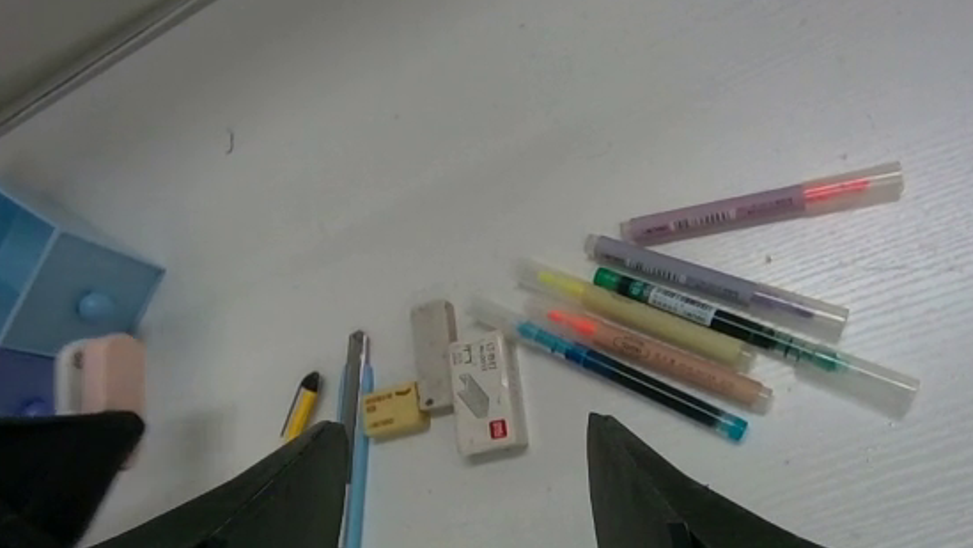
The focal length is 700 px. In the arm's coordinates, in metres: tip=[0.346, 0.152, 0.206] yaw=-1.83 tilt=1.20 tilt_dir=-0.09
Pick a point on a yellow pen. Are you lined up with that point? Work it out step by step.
Yellow pen: at (303, 401)
Spot straight below the gripper: (646, 493)
Offset right in the picture ≈ -0.175 m
Offset up in the picture ≈ 0.054 m
Picture right, in the arm's axes = (cos(yaw), sin(yaw)) = (cos(-1.83), sin(-1.83)) = (-0.256, -0.967)
Picture up, in the arm's axes = (-sin(yaw), cos(yaw)) = (0.967, -0.256)
Move = offset right × picture right + offset up × picture up = -0.175 × (-0.256, -0.967) + 0.054 × (0.967, -0.256) = (0.097, 0.155) m
Goal = tip + move = (0.346, 0.152) + (0.097, 0.155) = (0.443, 0.307) m
Distance to move = √(0.097² + 0.155²) = 0.183 m
Lined up (within 0.02 m)? 0.183 ≥ 0.02, so no
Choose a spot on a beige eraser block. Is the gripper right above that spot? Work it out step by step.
Beige eraser block: at (390, 410)
Spot straight below the gripper: (646, 493)
Offset right in the picture ≈ -0.121 m
Offset up in the picture ≈ 0.044 m
Picture right, in the arm's axes = (cos(yaw), sin(yaw)) = (cos(-1.83), sin(-1.83)) = (-0.256, -0.967)
Picture up, in the arm's axes = (-sin(yaw), cos(yaw)) = (0.967, -0.256)
Move = offset right × picture right + offset up × picture up = -0.121 × (-0.256, -0.967) + 0.044 × (0.967, -0.256) = (0.074, 0.106) m
Goal = tip + move = (0.346, 0.152) + (0.074, 0.106) = (0.420, 0.258) m
Distance to move = √(0.074² + 0.106²) = 0.129 m
Lined up (within 0.02 m)? 0.129 ≥ 0.02, so no
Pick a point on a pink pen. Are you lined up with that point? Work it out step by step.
Pink pen: at (871, 187)
Spot straight below the gripper: (646, 493)
Offset right in the picture ≈ 0.106 m
Offset up in the picture ≈ 0.122 m
Picture right, in the arm's axes = (cos(yaw), sin(yaw)) = (cos(-1.83), sin(-1.83)) = (-0.256, -0.967)
Picture up, in the arm's axes = (-sin(yaw), cos(yaw)) = (0.967, -0.256)
Move = offset right × picture right + offset up × picture up = 0.106 × (-0.256, -0.967) + 0.122 × (0.967, -0.256) = (0.091, -0.134) m
Goal = tip + move = (0.346, 0.152) + (0.091, -0.134) = (0.437, 0.018) m
Distance to move = √(0.091² + (-0.134)²) = 0.162 m
Lined up (within 0.02 m)? 0.162 ≥ 0.02, so no
